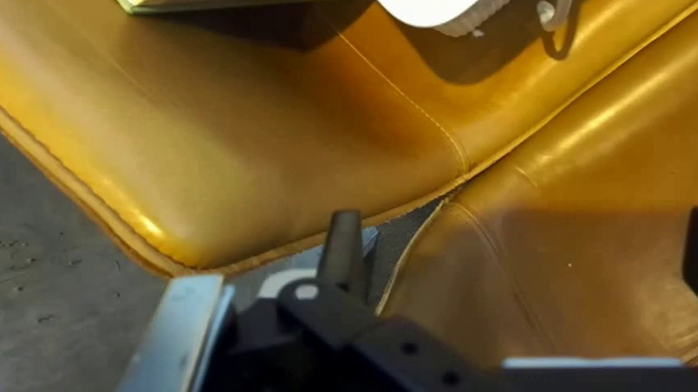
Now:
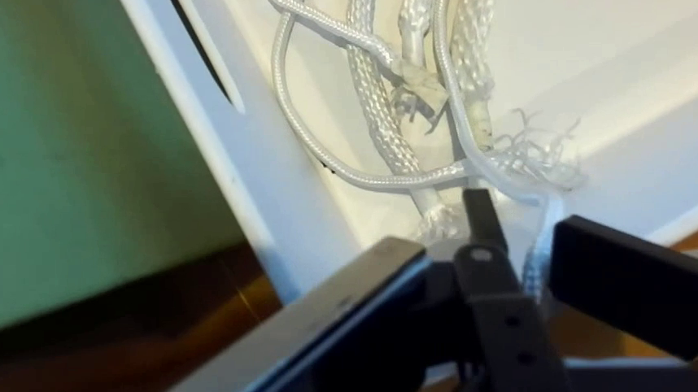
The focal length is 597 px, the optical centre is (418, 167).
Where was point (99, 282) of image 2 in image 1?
out of view
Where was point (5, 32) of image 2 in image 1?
out of view
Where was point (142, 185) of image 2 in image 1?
out of view
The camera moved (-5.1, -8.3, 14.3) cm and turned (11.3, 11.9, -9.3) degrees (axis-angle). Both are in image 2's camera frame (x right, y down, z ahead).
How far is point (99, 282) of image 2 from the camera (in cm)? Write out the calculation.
Match in image 1: out of view, so can't triangulate
Depth ~ 14.6 cm
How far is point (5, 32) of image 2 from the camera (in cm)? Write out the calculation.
Match in image 1: out of view, so can't triangulate
Depth ~ 16.1 cm
